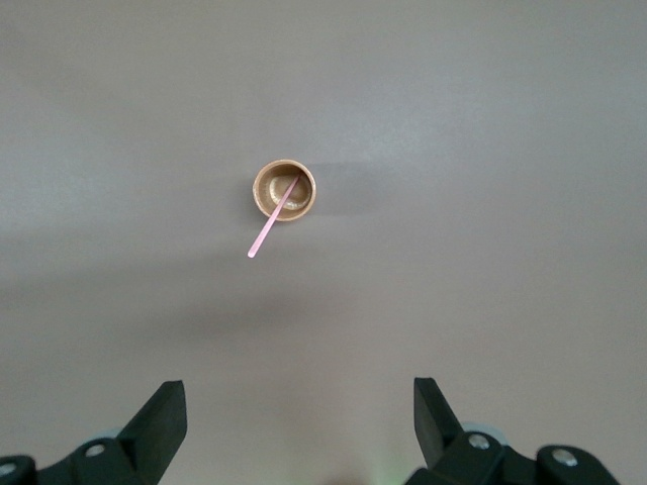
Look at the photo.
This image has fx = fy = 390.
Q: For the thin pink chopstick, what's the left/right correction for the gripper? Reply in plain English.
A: Something like 45 millimetres left.
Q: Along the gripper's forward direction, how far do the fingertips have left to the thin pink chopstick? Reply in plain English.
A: Roughly 412 millimetres ahead of the tips.
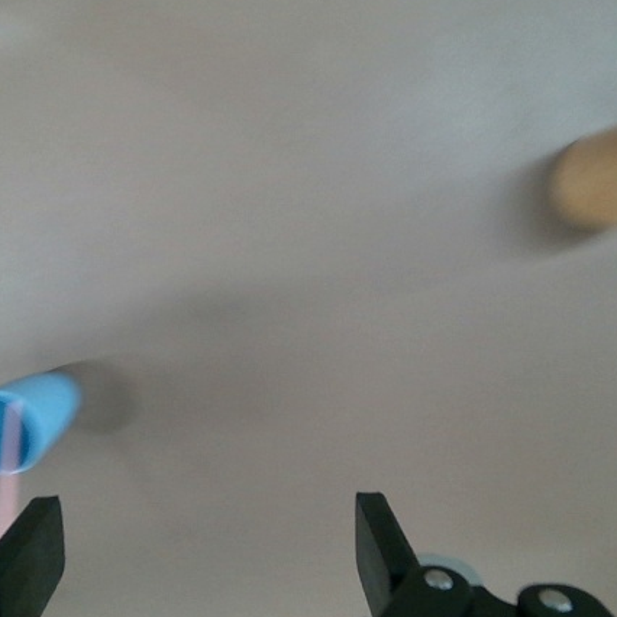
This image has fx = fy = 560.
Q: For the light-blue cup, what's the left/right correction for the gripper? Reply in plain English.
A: Something like 174 millimetres left.
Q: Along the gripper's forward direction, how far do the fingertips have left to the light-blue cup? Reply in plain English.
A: Roughly 363 millimetres ahead of the tips.
